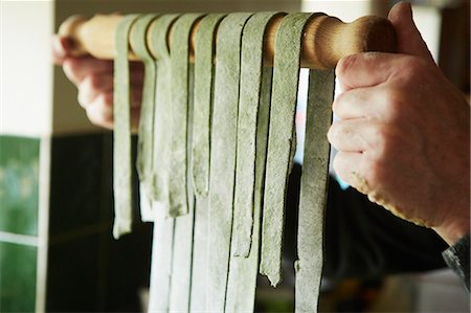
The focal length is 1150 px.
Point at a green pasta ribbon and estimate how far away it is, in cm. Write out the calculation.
Pixel: (281, 140)
Endpoints: (270, 281), (291, 15)
Size in the image = √((291 - 270)² + (281 - 15)²) = 267 px
True size ≈ 27.5 cm
Distance from the camera = focal length × true size / size in the image = 1150 × 27.5 / 267 = 118.4 cm
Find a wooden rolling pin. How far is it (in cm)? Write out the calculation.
Pixel: (316, 39)
Endpoints: (59, 32), (395, 39)
Size in the image = √((395 - 59)² + (39 - 32)²) = 336 px
True size ≈ 34.3 cm
Distance from the camera = focal length × true size / size in the image = 1150 × 34.3 / 336 = 117.4 cm
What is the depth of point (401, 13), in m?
1.18
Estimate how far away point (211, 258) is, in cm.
126.0
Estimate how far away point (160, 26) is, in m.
1.34
